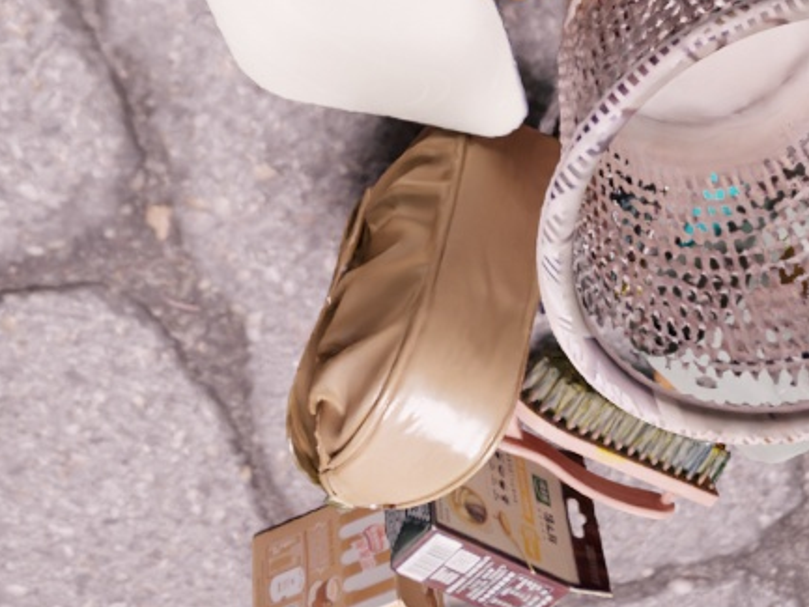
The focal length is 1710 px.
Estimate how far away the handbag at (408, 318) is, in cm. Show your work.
Edges: (483, 137), (376, 508)
Real span: about 18.8 cm
Apparent span = sqrt((483 - 376)^2 + (508 - 137)^2) = 386 px
Distance from the camera = focal length * real span / apparent span = 1710 * 18.8 / 386 = 83.3 cm
